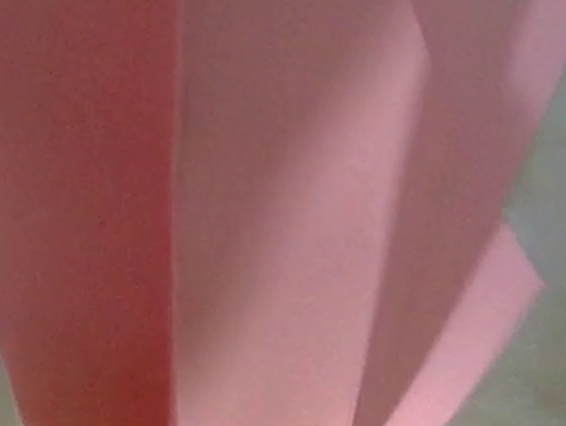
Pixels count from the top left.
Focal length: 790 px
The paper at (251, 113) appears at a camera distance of 3.9 in.
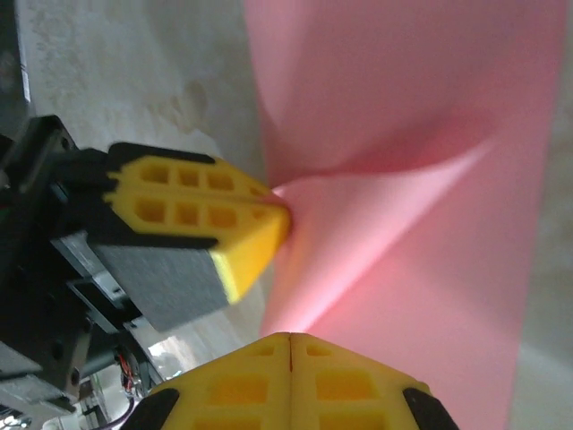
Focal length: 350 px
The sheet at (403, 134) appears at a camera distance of 3.9 in.
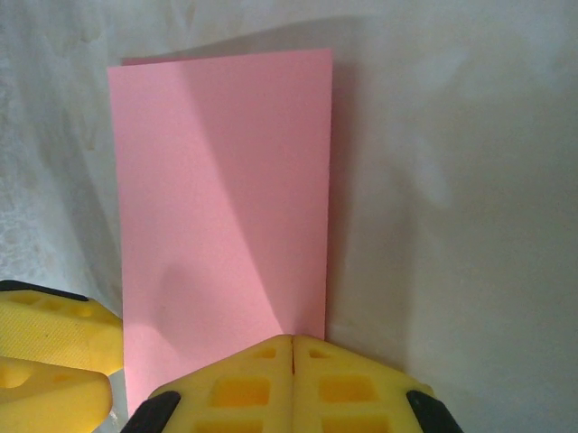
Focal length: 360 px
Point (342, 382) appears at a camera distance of 2.8 in.
